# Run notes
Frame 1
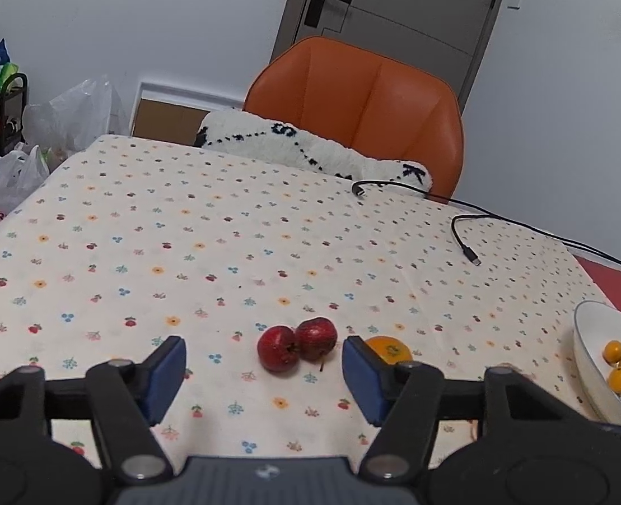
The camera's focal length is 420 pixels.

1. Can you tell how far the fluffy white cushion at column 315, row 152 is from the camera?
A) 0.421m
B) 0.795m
B) 0.795m
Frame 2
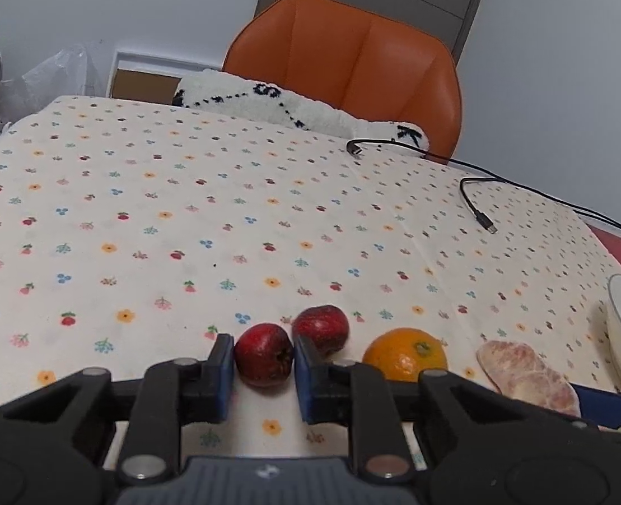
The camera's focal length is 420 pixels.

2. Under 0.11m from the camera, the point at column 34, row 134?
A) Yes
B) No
B) No
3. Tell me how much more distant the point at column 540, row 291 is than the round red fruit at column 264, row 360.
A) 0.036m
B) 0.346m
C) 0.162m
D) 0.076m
C) 0.162m
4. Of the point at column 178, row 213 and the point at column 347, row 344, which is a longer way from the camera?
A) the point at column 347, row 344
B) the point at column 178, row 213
B) the point at column 178, row 213
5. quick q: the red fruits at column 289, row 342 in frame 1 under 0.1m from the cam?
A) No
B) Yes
A) No
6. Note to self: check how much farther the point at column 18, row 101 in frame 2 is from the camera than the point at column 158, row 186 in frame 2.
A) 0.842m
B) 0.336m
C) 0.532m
A) 0.842m
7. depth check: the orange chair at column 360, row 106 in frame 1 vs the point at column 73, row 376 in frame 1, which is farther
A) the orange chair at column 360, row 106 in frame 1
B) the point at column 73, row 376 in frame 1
A) the orange chair at column 360, row 106 in frame 1
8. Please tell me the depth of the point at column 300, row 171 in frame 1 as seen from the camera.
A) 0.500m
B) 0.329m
A) 0.500m
